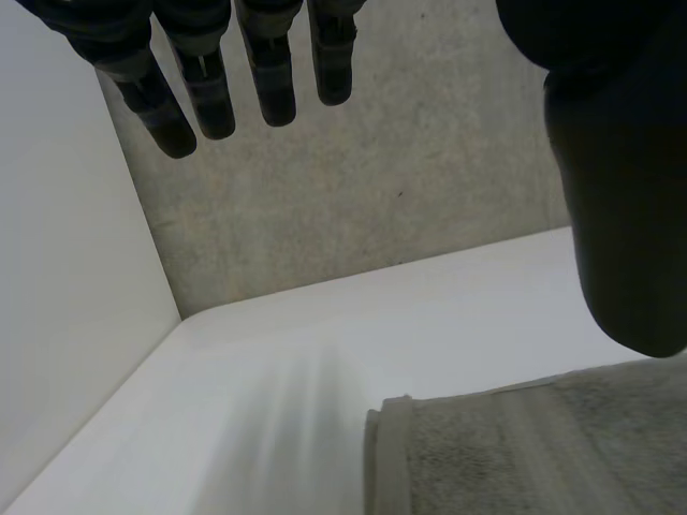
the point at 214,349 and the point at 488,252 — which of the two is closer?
the point at 214,349

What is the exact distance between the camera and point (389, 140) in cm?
57.6

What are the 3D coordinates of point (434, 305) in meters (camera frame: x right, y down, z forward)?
(0.097, 0.048, 0.455)

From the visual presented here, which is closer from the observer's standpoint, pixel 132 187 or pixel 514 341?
pixel 514 341

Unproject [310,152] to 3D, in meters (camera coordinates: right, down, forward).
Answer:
(-0.046, -0.149, 0.578)

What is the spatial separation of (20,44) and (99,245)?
0.692ft

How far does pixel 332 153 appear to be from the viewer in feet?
1.900

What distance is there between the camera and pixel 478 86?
1.840ft

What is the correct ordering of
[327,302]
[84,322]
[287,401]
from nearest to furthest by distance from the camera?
[287,401] → [84,322] → [327,302]

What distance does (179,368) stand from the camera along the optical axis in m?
0.446

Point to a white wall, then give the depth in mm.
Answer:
(66,269), 407 mm

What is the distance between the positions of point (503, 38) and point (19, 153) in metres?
0.567

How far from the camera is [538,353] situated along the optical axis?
0.328m

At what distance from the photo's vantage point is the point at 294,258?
614 mm

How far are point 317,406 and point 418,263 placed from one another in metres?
0.319

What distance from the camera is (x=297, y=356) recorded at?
0.412 metres

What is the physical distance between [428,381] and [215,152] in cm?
42.5

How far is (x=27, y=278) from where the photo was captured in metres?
0.360
